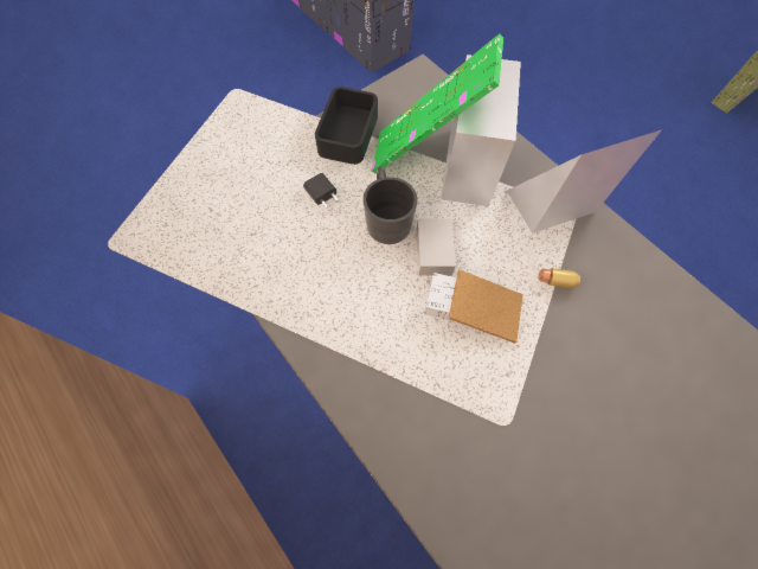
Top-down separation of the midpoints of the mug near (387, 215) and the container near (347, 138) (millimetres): 183
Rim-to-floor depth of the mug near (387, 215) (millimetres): 58
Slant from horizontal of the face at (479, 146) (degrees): 90
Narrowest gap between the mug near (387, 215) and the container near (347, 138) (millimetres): 51
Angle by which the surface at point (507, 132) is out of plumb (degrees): 90
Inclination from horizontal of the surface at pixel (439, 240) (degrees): 0
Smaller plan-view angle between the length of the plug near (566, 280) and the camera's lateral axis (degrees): 10
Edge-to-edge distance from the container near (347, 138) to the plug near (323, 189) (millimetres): 39
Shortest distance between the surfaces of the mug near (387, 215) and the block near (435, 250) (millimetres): 6
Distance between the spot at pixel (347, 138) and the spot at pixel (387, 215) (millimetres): 158
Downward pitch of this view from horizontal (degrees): 66
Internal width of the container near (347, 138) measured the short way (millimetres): 65
